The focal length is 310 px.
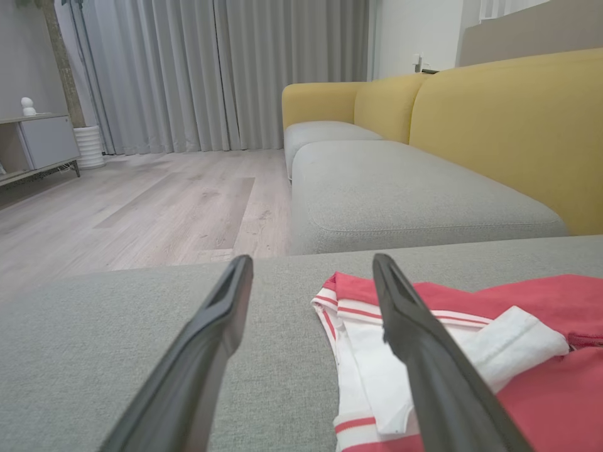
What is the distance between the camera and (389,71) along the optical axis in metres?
2.613

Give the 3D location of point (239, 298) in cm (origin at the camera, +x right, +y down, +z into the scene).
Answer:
(-1.7, 2.0, 8.4)

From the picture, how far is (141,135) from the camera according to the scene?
3459 millimetres

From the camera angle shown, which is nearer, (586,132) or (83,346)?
(83,346)

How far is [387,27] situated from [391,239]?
2733 millimetres

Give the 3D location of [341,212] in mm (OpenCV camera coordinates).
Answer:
(81, -27, 617)

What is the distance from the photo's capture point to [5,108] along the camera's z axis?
2.198 m

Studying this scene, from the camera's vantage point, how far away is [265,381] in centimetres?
21.1

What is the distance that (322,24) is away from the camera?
3.163 m

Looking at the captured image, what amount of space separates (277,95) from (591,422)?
3.609 m

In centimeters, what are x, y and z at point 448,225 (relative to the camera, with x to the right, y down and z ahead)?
(27.8, -0.1, 57.1)

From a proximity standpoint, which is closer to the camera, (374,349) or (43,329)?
(374,349)

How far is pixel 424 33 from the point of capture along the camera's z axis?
6.467 feet

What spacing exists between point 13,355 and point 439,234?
23.71 inches

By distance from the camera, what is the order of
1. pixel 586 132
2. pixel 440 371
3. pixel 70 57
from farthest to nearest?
pixel 70 57 > pixel 586 132 > pixel 440 371

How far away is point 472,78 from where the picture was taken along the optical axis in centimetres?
105.2

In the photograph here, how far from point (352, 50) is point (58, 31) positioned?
264.7 centimetres

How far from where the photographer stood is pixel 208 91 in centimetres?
334.1

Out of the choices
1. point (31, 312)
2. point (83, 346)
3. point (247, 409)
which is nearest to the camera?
point (247, 409)

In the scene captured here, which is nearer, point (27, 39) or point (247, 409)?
point (247, 409)

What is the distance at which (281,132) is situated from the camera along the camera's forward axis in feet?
11.582

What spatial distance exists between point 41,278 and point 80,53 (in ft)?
10.181

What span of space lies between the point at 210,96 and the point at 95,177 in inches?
58.90
